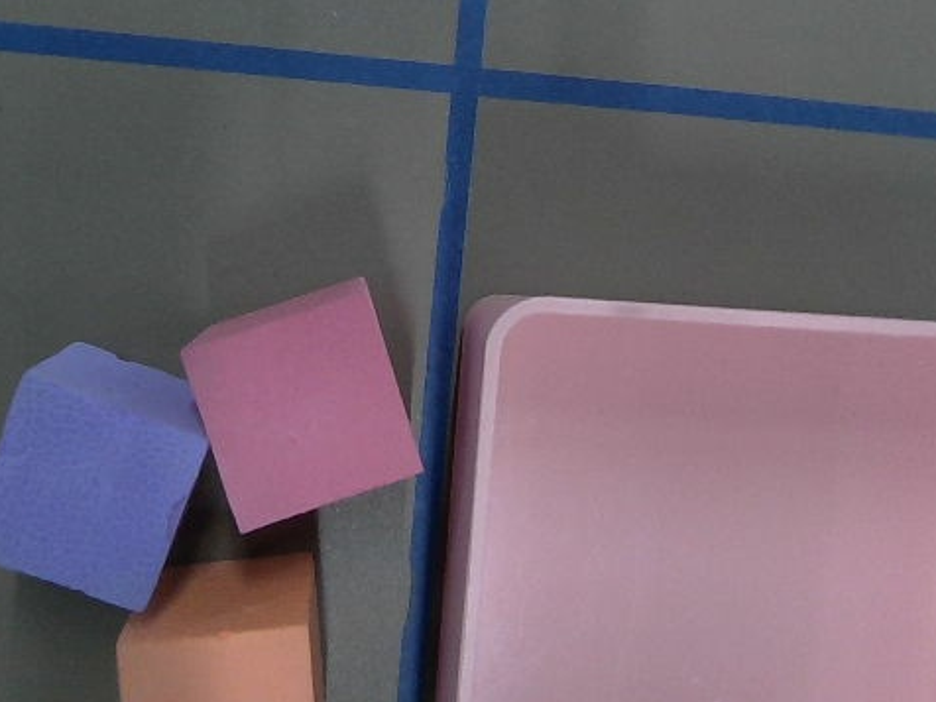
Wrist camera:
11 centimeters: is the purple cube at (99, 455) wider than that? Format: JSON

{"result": false}

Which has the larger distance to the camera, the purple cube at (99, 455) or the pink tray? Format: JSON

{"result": "pink tray"}

